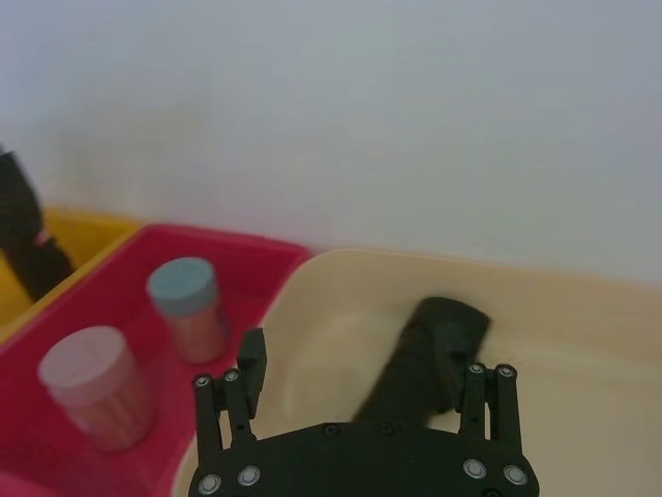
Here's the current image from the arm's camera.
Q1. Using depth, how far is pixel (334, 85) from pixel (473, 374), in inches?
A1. They're about 9.0 in apart.

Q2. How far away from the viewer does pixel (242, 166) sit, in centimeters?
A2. 36.0 cm or so.

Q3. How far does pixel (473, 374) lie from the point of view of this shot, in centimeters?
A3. Estimated at 14.4 cm.

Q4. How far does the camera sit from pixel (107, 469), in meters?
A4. That's 0.284 m.

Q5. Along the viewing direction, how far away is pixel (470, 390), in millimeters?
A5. The depth is 139 mm.

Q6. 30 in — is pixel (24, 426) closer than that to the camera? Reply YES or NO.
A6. YES

